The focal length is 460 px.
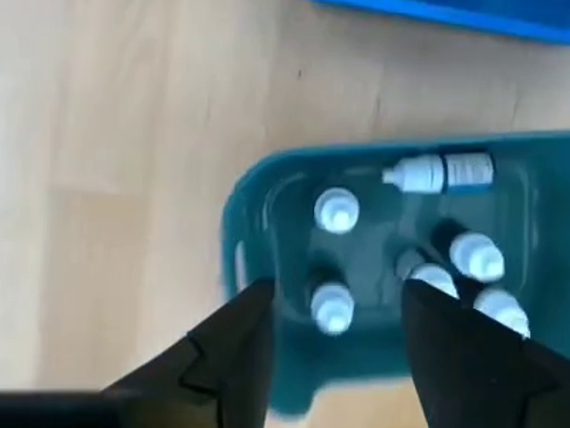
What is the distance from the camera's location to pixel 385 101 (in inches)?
8.32

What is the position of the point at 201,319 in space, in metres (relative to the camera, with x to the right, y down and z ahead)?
(-0.041, 0.052, 0.230)

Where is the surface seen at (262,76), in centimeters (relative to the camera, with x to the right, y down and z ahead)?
(-1.0, -6.2, 20.9)

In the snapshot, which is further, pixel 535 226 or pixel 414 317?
pixel 535 226

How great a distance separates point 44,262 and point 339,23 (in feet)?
0.581

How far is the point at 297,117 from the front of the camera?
212mm

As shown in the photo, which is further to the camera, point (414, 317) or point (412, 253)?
point (412, 253)

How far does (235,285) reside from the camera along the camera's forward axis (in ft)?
0.558

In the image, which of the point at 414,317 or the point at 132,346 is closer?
the point at 414,317

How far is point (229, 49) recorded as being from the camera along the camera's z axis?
0.207 metres

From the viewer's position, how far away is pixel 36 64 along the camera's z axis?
20.8 cm

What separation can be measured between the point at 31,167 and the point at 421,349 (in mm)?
196

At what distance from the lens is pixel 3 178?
217 millimetres

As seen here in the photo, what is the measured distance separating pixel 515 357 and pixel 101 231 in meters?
0.197

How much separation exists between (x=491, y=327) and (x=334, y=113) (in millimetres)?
151

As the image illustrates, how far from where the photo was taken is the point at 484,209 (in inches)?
8.54

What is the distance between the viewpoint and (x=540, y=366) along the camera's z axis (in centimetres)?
6.3
